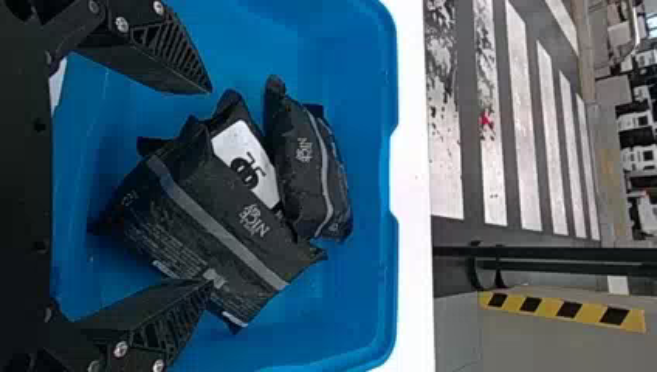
> What would the black package seen at 302,146 measure tip to tip?
Options: 4.5 inches | 7.0 inches
4.5 inches
> closer to camera: the black package seen at 302,146 or the labelled package seen at 185,213?
Options: the black package | the labelled package
the labelled package
> Please determine how far apart the black package seen at 302,146 and the labelled package seen at 185,213 are.
Options: 3.9 inches | 2.0 inches | 14.7 inches | 7.6 inches
3.9 inches
